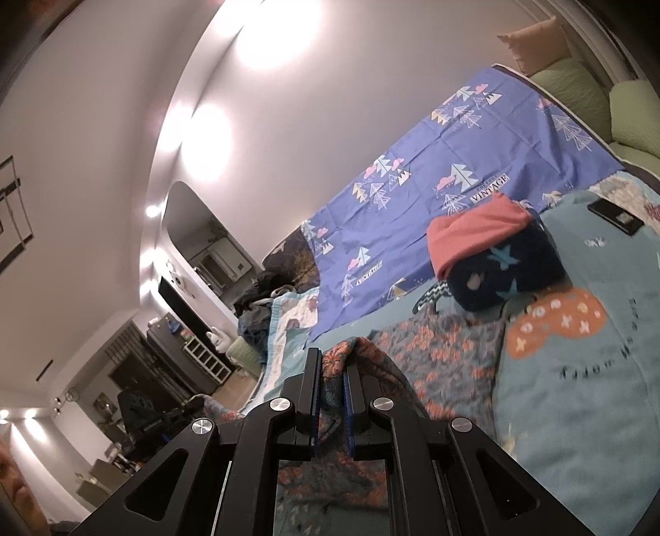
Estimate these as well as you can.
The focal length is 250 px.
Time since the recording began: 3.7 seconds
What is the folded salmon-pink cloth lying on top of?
A dark navy cloth with stars

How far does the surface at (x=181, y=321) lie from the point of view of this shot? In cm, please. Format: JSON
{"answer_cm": 390}

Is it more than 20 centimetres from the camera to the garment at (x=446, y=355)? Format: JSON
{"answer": true}

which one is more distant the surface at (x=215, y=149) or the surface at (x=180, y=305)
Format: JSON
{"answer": "surface at (x=180, y=305)"}

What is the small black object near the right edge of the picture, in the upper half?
A phone

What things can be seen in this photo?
A bed with patterned sheets, folded and crumpled cloth, a phone, cushions, ceiling lights and a black gripper are in view.

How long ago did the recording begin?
The recording began 3.7 seconds ago.

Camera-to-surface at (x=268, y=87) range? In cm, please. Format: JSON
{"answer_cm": 123}

